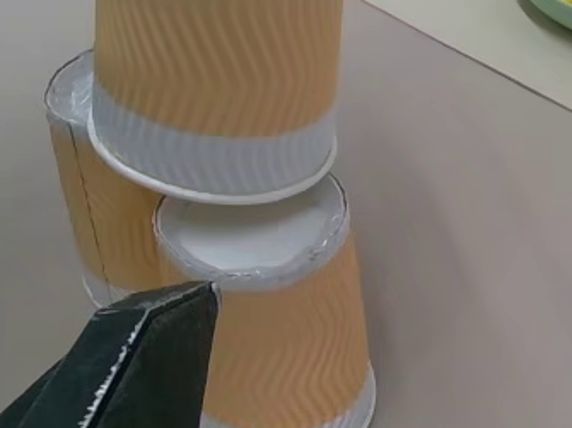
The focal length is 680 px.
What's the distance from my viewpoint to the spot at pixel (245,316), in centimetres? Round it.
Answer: The camera is 18 cm from the spot at pixel (245,316).
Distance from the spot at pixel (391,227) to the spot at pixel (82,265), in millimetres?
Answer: The distance is about 127 mm.
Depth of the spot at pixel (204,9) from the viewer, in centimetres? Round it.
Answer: Depth: 15 cm.
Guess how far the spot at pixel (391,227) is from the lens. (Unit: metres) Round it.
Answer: Close to 0.30 m.
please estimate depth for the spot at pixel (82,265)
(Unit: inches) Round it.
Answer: Roughly 10 in.
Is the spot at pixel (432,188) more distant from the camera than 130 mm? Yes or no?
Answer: yes
